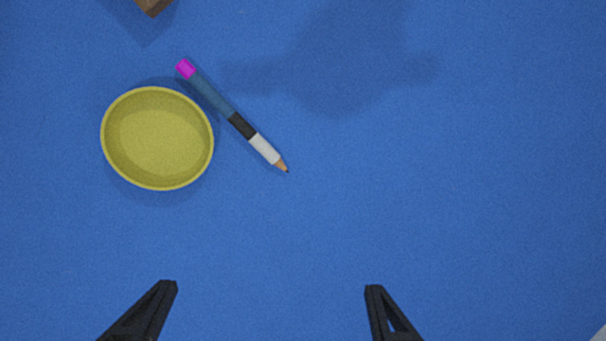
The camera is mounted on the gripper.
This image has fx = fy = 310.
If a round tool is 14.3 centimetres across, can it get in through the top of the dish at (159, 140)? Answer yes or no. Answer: no
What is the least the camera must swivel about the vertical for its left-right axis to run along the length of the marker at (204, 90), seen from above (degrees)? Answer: 48
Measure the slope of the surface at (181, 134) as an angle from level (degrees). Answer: 0
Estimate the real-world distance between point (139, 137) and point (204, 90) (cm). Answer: 6.7
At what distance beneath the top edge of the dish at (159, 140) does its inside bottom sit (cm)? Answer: 1.5
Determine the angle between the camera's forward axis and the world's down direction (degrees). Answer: 20
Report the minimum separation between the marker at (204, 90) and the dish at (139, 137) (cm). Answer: 1.0
